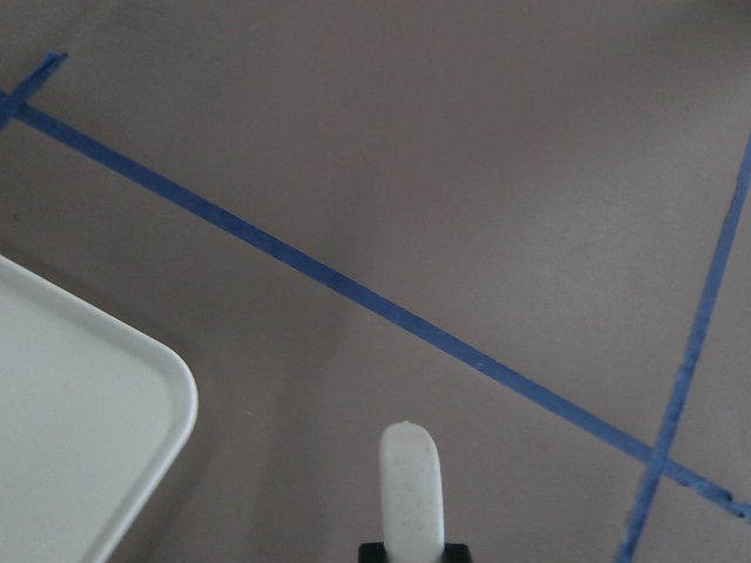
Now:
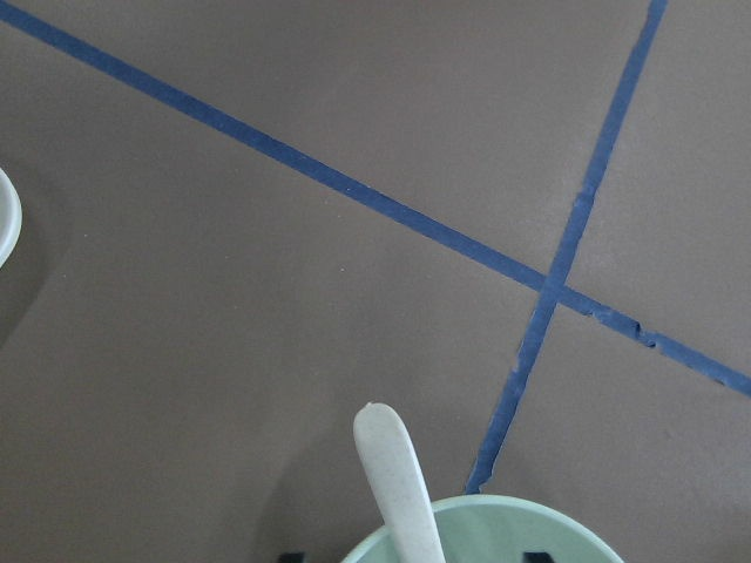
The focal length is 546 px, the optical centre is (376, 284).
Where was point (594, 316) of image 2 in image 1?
[692, 486]
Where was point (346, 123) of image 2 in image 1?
[476, 298]
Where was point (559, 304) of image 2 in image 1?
[663, 475]
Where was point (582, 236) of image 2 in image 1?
[683, 409]
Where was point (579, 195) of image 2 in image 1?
[680, 367]
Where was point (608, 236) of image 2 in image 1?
[705, 408]
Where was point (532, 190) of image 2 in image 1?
[639, 364]
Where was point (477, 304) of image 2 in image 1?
[592, 476]
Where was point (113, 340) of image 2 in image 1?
[277, 515]
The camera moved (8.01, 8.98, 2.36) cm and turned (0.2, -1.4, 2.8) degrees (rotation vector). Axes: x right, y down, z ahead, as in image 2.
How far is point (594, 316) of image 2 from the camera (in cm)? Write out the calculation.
In image 1: (692, 486)
Lens distortion: small
Corrected for the turn = (692, 486) rotated by (-0.2, 1.4, -2.8) degrees = (720, 475)
Parallax in y = 475 - 316 = 159 px
Pixels from centre = 475 - 284 = 191 px
Depth = (focal length * move down - pixels from centre * move ahead) / parallax = (546 * 8.98 - 191 * 2.36) / 159 = (4903.08 - 450.76) / 159 = 4452.32 / 159 = 28.0 cm
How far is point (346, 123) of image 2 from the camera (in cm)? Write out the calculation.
In image 1: (476, 298)
Lens distortion: small
Corrected for the turn = (476, 298) rotated by (-0.2, 1.4, -2.8) degrees = (490, 295)
Parallax in y = 295 - 123 = 172 px
Pixels from centre = 295 - 284 = 11 px
Depth = (focal length * move down - pixels from centre * move ahead) / parallax = (546 * 8.98 - 11 * 2.36) / 172 = (4903.08 - 25.96) / 172 = 4877.12 / 172 = 28.4 cm
